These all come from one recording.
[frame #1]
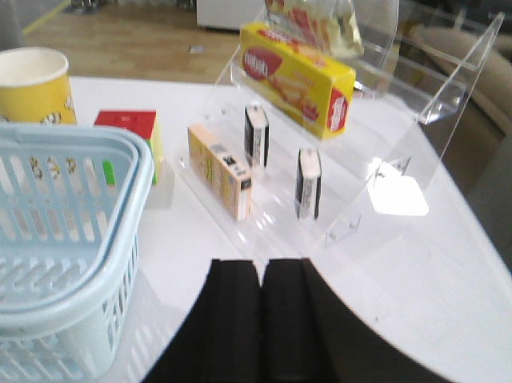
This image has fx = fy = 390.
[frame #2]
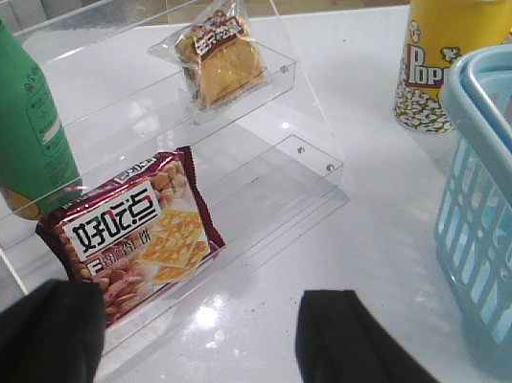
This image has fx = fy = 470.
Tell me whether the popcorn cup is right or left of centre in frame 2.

right

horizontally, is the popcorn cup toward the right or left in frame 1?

left

